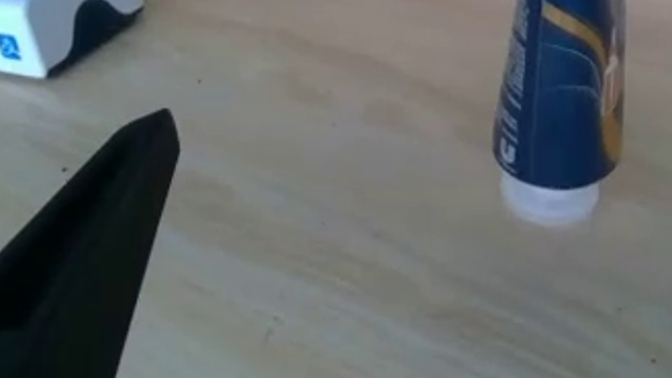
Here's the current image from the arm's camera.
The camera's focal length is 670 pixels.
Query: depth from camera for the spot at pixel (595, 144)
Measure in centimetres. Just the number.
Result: 26.6
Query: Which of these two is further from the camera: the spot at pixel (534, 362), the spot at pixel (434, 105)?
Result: spot at pixel (434, 105)
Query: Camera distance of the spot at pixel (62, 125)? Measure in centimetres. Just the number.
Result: 41.5
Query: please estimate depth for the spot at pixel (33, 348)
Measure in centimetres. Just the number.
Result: 7.7
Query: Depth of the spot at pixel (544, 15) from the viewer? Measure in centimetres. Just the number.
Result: 23.1
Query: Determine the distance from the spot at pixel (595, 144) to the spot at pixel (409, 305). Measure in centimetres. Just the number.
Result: 10.1
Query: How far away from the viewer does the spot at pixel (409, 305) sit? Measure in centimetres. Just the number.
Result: 28.2
